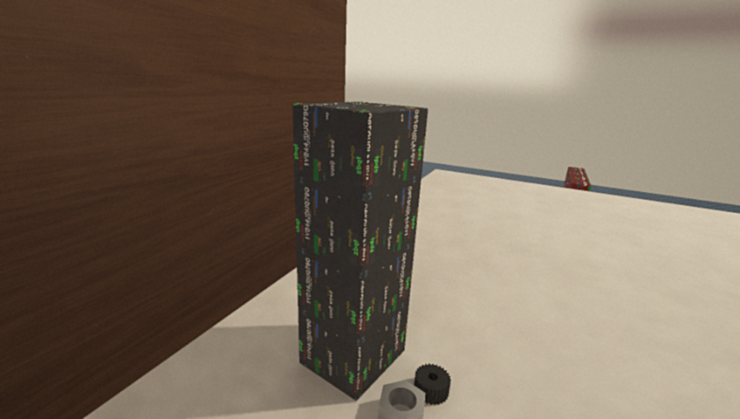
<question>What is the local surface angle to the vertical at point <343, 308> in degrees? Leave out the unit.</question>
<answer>0</answer>
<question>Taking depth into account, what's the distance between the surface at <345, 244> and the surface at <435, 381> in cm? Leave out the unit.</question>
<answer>14</answer>
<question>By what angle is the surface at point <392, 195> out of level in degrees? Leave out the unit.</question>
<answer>90</answer>
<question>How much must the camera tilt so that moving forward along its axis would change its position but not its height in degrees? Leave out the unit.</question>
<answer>20</answer>
